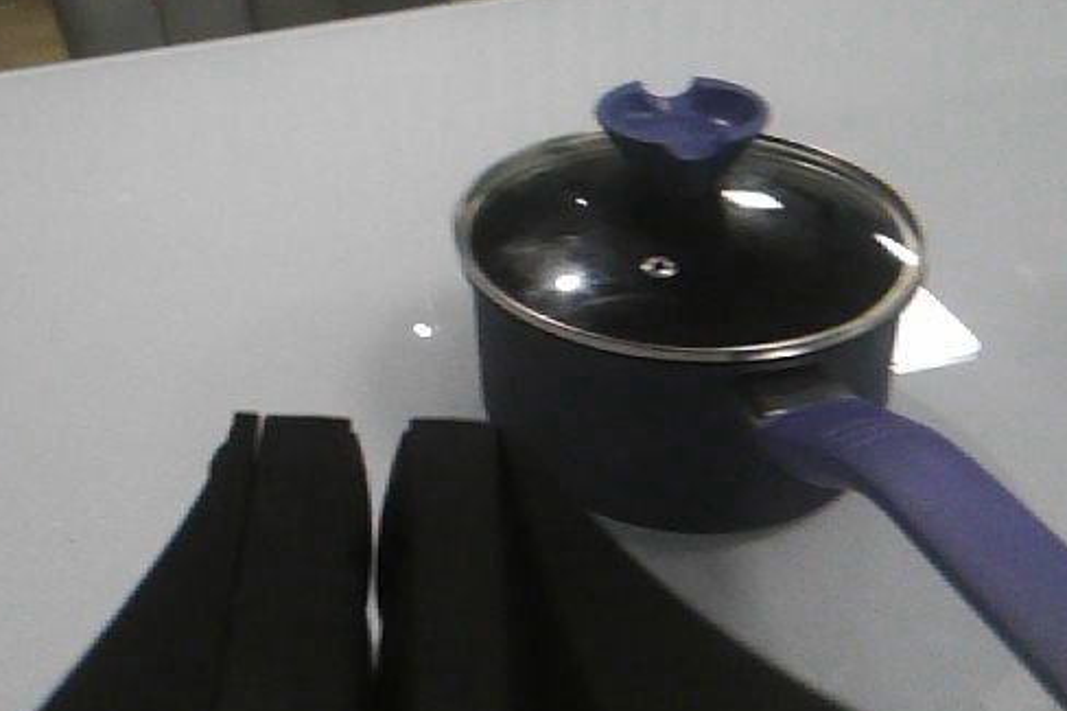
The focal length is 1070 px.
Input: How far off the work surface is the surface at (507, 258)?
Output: Its height is 9.4 cm.
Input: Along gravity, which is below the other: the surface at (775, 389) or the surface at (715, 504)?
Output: It's the surface at (715, 504).
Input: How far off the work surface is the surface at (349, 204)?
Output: It's 0.0 cm up.
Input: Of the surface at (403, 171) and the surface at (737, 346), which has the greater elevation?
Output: It's the surface at (737, 346).
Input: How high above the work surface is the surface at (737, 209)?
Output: Its height is 10.0 cm.
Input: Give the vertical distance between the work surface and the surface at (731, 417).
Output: Its height is 6.8 cm.
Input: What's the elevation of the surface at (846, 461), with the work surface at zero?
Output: It's 9.4 cm up.
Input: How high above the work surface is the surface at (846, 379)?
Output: It's 7.1 cm up.
